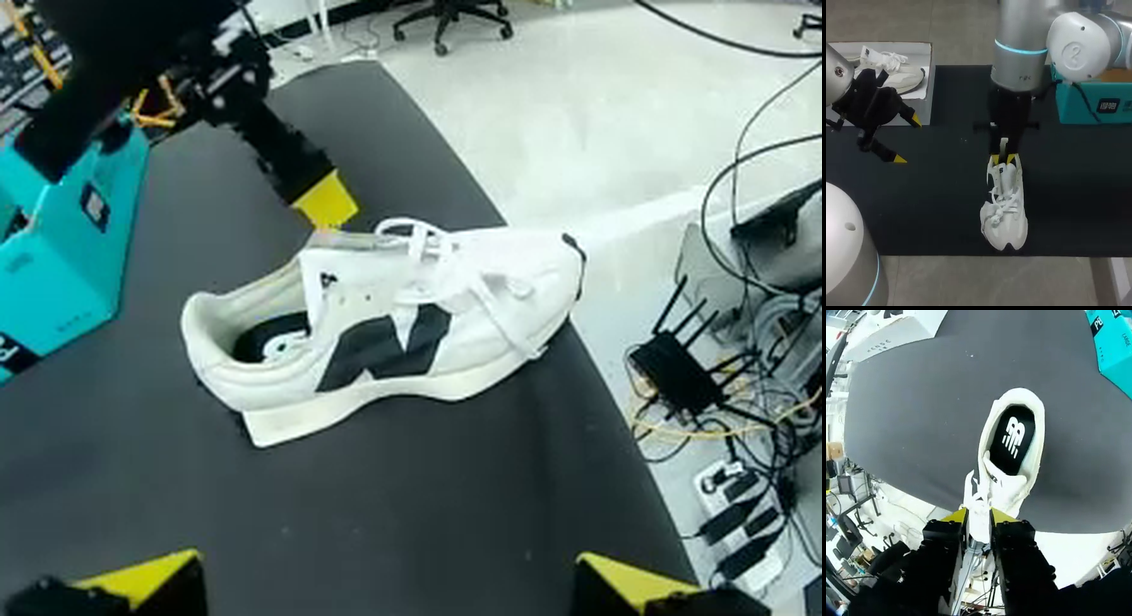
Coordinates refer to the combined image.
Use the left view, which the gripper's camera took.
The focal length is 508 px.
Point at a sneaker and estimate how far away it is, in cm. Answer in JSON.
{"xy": [395, 311], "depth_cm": 32.0}
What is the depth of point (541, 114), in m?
1.698
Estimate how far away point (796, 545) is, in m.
0.694
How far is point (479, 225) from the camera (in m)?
0.443
